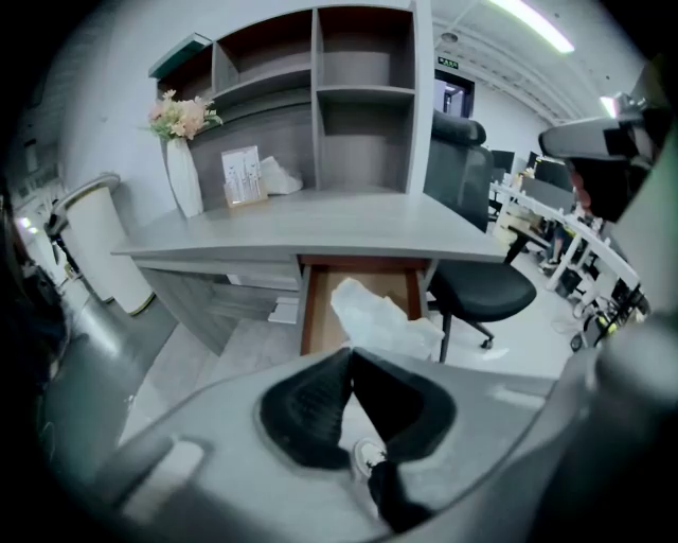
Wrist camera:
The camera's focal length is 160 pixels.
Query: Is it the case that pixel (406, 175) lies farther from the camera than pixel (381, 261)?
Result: yes
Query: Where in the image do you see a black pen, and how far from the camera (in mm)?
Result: I don't see any black pen in this image.
